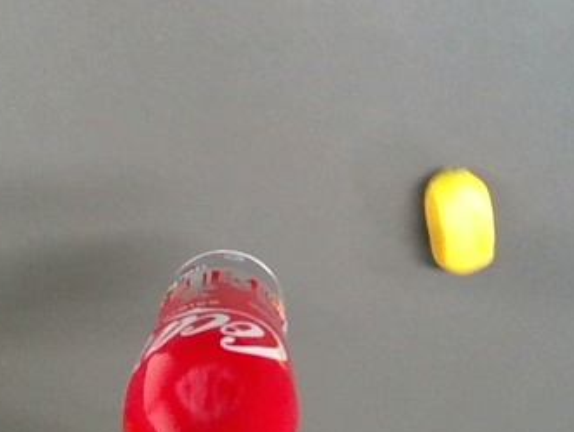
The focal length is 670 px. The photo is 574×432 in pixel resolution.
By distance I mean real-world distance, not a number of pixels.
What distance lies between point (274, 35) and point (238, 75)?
38mm

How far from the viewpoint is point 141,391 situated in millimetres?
170

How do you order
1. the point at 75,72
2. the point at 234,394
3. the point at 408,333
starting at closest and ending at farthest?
the point at 234,394, the point at 75,72, the point at 408,333

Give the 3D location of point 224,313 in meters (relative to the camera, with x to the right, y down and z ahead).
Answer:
(-0.019, 0.029, 0.196)

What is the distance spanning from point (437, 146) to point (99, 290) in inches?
11.51

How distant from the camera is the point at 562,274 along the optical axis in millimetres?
573

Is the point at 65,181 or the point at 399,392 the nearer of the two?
the point at 65,181

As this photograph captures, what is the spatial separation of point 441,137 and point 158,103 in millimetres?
216

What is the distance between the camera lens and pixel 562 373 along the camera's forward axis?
601 millimetres

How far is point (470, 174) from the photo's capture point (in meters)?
0.51

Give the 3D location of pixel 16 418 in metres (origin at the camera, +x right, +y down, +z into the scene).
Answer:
(-0.242, 0.181, 0.566)

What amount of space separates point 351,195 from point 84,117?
21.3 centimetres

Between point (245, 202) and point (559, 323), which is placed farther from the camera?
point (559, 323)

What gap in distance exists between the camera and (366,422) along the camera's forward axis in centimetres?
59.8

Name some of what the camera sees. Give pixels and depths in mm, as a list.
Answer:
- bottle [208,406]: 156 mm

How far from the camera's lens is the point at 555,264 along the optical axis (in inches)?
22.42

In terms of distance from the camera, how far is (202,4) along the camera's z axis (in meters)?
0.48

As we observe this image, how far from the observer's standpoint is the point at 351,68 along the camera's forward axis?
1.665ft
